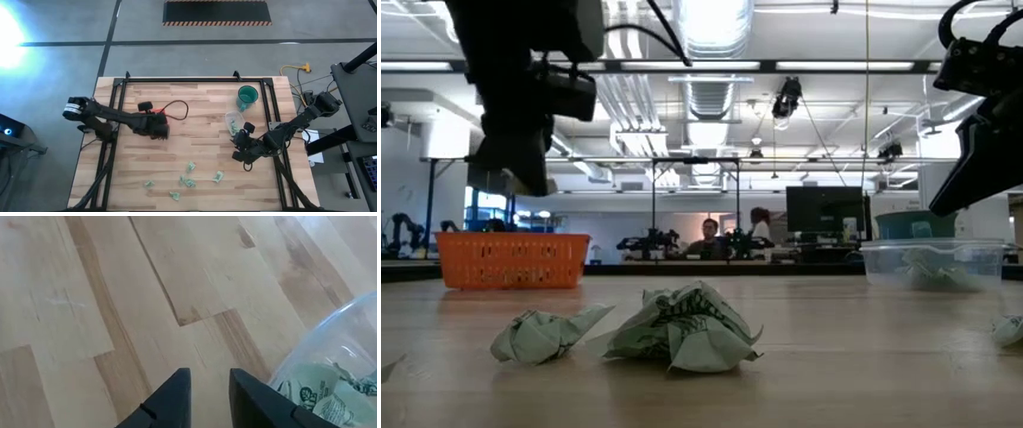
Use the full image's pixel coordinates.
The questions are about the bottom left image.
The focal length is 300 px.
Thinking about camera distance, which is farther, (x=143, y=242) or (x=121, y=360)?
(x=143, y=242)

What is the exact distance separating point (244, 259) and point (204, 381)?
10.4 cm

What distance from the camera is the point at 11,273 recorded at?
187 mm

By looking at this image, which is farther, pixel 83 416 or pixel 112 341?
pixel 112 341

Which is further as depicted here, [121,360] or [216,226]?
[216,226]

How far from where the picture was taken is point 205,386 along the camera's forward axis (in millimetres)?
181

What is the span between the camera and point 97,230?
0.708ft

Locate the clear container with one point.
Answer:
[374, 381]

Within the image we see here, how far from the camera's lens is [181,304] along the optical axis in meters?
0.20

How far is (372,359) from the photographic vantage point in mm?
217

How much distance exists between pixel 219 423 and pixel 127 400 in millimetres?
55

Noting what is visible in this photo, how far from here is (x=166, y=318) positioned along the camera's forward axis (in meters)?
0.20

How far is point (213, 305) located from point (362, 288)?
0.434ft

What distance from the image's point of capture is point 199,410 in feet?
0.57

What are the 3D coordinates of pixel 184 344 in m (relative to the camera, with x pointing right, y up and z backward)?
(-0.003, -0.014, -0.191)

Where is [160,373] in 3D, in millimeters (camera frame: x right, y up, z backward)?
(-17, -31, -180)

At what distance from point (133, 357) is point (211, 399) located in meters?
0.05

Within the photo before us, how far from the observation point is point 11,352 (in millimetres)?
167
